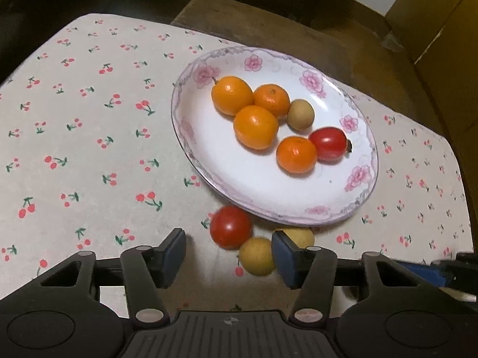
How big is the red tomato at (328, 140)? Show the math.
True size ~ 3.2 cm
Edge pixels: (323, 127), (338, 161)
Apparent size = sqrt((338 - 323)**2 + (161 - 127)**2) = 37 px
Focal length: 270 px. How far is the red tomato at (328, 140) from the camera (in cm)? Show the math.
Distance from the camera = focal length * true size / apparent size = 270 * 3.2 / 37 = 23.4 cm
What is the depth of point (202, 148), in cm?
19.9
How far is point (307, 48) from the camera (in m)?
0.365
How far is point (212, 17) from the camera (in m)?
0.345
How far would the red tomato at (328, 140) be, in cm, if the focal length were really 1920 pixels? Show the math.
Distance from the camera = focal length * true size / apparent size = 1920 * 3.2 / 37 = 166.1 cm
